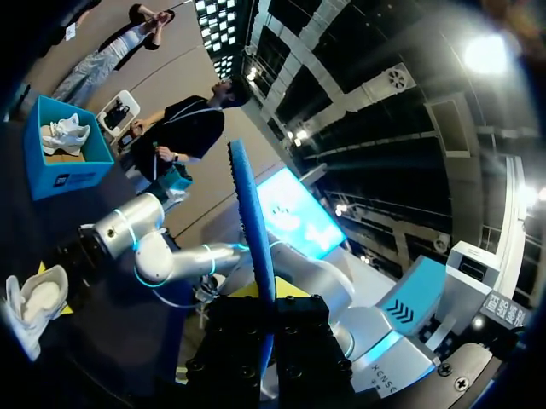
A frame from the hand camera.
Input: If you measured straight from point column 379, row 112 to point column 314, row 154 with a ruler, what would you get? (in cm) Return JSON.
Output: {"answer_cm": 317.3}
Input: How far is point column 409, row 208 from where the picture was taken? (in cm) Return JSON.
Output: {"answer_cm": 396.6}
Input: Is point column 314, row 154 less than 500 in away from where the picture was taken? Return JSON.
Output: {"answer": true}
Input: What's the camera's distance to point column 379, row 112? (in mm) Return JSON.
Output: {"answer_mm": 3197}
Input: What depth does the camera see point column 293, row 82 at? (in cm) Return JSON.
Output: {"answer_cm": 447.6}
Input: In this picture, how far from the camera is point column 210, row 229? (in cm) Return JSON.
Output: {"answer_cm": 216.6}
